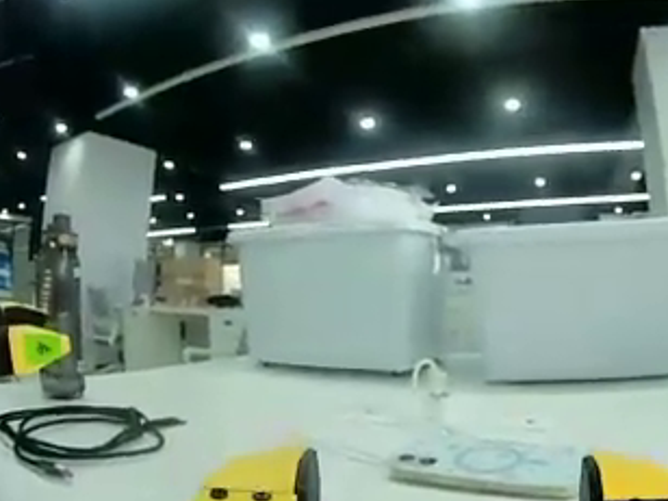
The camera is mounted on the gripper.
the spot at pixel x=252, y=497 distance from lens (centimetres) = 9.0
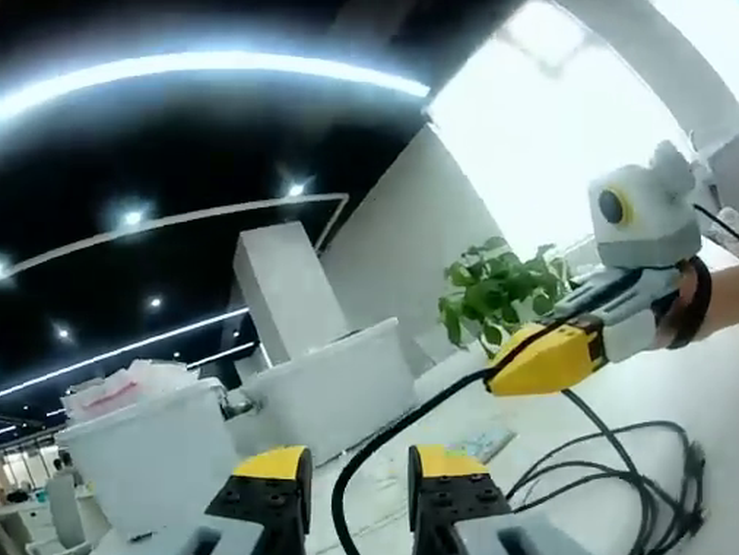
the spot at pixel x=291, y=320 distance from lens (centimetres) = 290.7
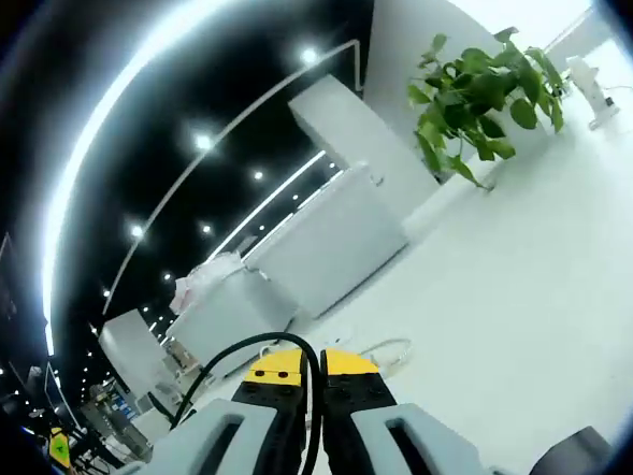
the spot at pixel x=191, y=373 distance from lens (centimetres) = 277.0
